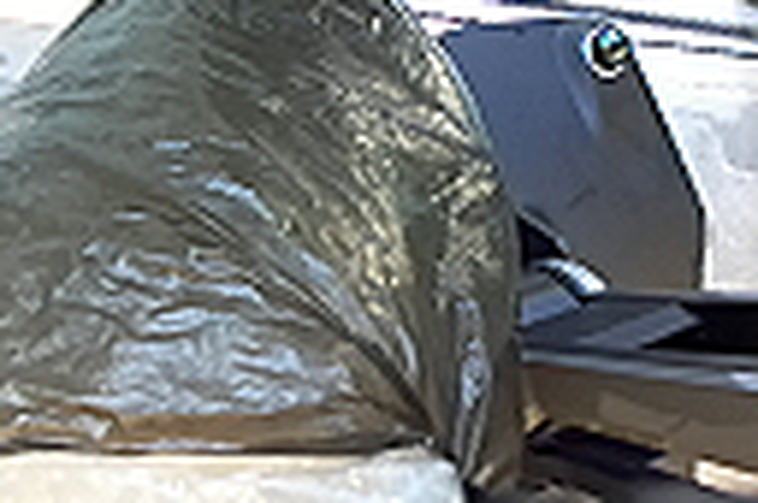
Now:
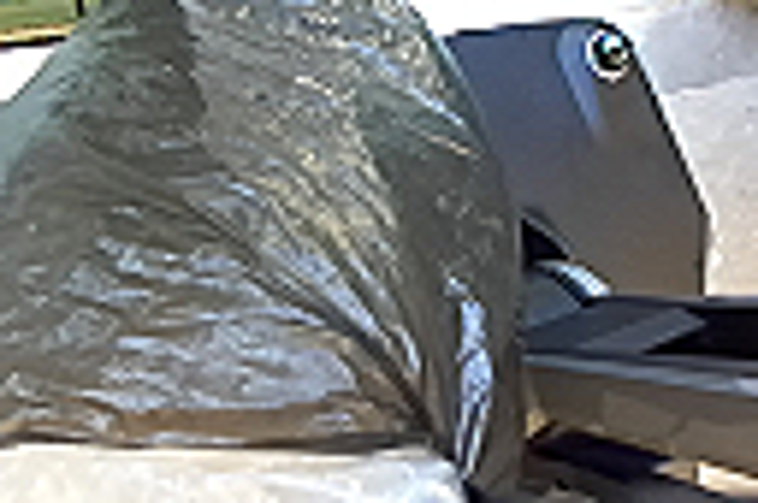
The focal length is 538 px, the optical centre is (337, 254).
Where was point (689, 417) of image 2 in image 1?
[693, 408]
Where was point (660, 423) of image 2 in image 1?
[659, 419]
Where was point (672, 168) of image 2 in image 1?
on the gripper
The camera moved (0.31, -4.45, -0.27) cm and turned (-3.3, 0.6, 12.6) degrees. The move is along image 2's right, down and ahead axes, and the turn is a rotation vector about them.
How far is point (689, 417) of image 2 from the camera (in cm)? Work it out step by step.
Match in image 1: (693, 408)
Lens distortion: small
With the camera's turn undone = (693, 408) rotated by (3.3, -0.6, -12.6) degrees = (703, 295)
Shift in y = 295 - 417 = -122 px
Pixels from centre = 295 - 254 = 41 px
Depth = (focal length · move down - pixels from centre · move ahead) / shift = (538 · (-4.45) - 41 · (-0.27)) / (-122) = (-2394.1 - (-11.07)) / (-122) = -2383.03 / (-122) = 19.5 cm
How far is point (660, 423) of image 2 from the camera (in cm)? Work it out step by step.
Match in image 1: (659, 419)
Lens distortion: small
With the camera's turn undone = (659, 419) rotated by (3.3, -0.6, -12.6) degrees = (672, 313)
Shift in y = 313 - 423 = -110 px
Pixels from centre = 313 - 254 = 59 px
Depth = (focal length · move down - pixels from centre · move ahead) / shift = (538 · (-4.45) - 59 · (-0.27)) / (-110) = (-2394.1 - (-15.93)) / (-110) = -2378.17 / (-110) = 21.6 cm
